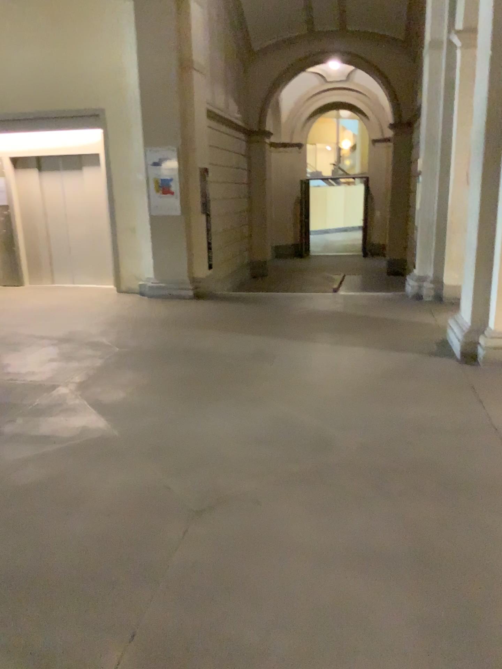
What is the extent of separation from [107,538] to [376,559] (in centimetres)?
117

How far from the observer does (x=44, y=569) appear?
2.26 m

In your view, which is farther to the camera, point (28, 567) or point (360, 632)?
point (28, 567)

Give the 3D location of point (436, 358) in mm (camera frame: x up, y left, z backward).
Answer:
(-272, -1646, -4867)

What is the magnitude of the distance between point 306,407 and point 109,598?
205cm

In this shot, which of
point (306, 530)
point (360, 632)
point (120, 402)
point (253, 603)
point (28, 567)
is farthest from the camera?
point (120, 402)

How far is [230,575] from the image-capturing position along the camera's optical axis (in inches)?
87.0

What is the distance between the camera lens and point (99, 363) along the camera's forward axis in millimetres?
4922

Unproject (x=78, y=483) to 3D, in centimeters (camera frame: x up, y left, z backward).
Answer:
(-83, 91, -292)

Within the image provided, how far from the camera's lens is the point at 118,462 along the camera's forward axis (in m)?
3.14

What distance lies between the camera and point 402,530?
247cm

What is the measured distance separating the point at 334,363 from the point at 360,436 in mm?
1446

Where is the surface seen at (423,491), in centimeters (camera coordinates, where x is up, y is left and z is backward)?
(-83, -87, -278)

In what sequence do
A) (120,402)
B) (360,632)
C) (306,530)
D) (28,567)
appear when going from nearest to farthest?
(360,632) < (28,567) < (306,530) < (120,402)

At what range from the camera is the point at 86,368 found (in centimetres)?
479

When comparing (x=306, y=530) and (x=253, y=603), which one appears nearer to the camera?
(x=253, y=603)

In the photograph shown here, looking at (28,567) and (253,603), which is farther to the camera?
(28,567)

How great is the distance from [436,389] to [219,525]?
7.44ft

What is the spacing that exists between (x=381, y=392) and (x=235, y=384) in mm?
1124

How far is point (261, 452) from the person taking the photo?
10.6 ft

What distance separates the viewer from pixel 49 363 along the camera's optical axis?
4.95m

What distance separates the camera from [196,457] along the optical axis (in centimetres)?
318

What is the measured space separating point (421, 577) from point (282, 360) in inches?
112
